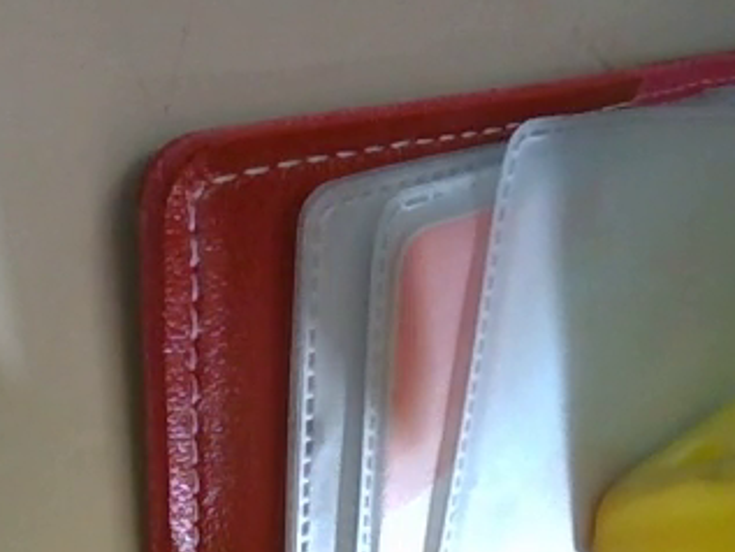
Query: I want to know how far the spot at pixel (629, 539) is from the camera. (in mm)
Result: about 120 mm
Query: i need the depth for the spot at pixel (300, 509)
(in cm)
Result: about 8.3 cm
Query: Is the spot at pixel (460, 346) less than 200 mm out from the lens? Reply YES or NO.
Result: YES
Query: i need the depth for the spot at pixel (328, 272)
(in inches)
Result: about 3.0 in
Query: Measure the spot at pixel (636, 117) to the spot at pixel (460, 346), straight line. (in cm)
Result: about 3.1 cm
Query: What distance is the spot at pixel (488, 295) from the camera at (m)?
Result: about 0.093 m
